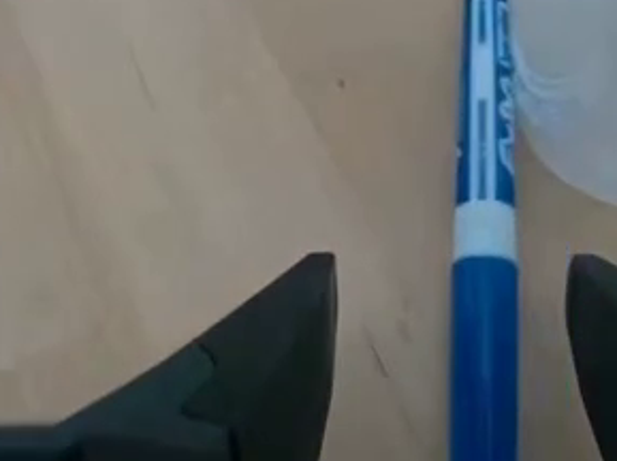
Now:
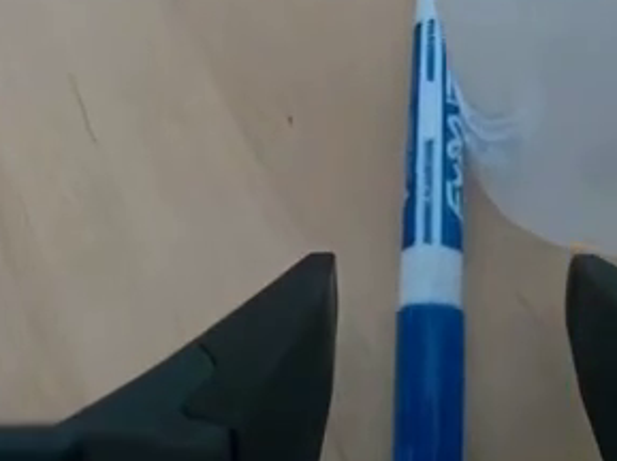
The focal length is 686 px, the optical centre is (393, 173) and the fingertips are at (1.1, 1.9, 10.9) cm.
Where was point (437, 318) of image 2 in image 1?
[491, 271]
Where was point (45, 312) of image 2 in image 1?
[107, 268]
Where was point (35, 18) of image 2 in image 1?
out of view
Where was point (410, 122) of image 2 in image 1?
[463, 84]
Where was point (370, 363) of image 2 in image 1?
[426, 315]
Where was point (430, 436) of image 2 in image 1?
[484, 390]
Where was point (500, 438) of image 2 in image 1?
[554, 387]
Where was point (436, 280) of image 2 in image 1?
[490, 234]
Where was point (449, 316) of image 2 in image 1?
[503, 269]
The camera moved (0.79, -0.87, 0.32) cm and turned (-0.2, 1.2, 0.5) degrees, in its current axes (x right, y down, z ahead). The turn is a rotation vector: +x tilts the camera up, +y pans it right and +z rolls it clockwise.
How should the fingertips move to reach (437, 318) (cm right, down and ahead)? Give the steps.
Match in image 1: (491, 271)
Lens distortion: small
Corrected for the turn = (491, 271) rotated by (0.2, -1.2, -0.5) degrees = (477, 267)
Disparity in y = 267 − 318 = -51 px
Pixels from centre = 267 − 173 = 94 px
Depth = (focal length × move down − pixels from centre × move ahead) ÷ disparity = (686 × (-0.87) − 94 × 0.32) ÷ (-51) = (-596.82 − 30.08) ÷ (-51) = -626.9 ÷ (-51) = 12.3 cm
Right of the camera = (x − centre x) × depth ÷ focal length = (437 − 393) × 12.3 ÷ 686 = 0.8 cm
Down from the camera = (y − centre y) × depth ÷ focal length = (318 − 173) × 12.3 ÷ 686 = 2.6 cm
Offset = (right, down, depth) − fingertips = (0.8, 2.6, 12.3) − (1.1, 1.9, 10.9) = (-0.3, 0.7, 1.4) cm
Between the fingers? maybe
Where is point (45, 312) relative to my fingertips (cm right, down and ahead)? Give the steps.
Match in image 1: (107, 268)
Lens distortion: small
Corrected for the turn = (107, 268) rotated by (0.2, -1.2, -0.5) degrees = (91, 269)
Disparity in x = 91 − 45 = 46 px
Pixels from centre = 91 − 393 = -302 px
Depth = (focal length × move right − pixels from centre × move ahead) ÷ disparity = (686 × 0.79 − (-302) × 0.32) ÷ 46 = (541.94 − (-96.64)) ÷ 46 = 638.58 ÷ 46 = 13.9 cm
Right of the camera = (x − centre x) × depth ÷ focal length = (45 − 393) × 13.9 ÷ 686 = -7.1 cm
Down from the camera = (y − centre y) × depth ÷ focal length = (312 − 173) × 13.9 ÷ 686 = 2.8 cm
Offset = (right, down, depth) − fingertips = (-7.1, 2.8, 13.9) − (1.1, 1.9, 10.9) = (-8.2, 0.9, 3.0) cm
Between the fingers? no
